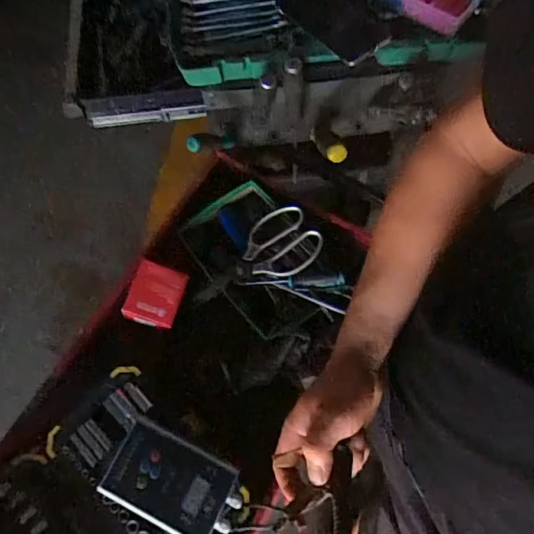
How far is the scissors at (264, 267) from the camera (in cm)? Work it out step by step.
Edges: (201, 295), (303, 213)
Physical span parallel to the image plane ≈ 18.6 cm
Span in pixels = sqrt((303 - 201)^2 + (295 - 213)^2) = 131 px
Focal length ≈ 470 px
Distance = focal length * physical span / span in pixels = 470 * 18.6 / 131 = 66.7 cm
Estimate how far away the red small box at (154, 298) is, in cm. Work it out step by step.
Edges: (164, 266), (143, 324)
Physical span parallel to the image plane ≈ 8.7 cm
Span in pixels = sqrt((164 - 143)^2 + (324 - 266)^2) = 62 px
Distance = focal length * physical span / span in pixels = 470 * 8.7 / 62 = 66.0 cm
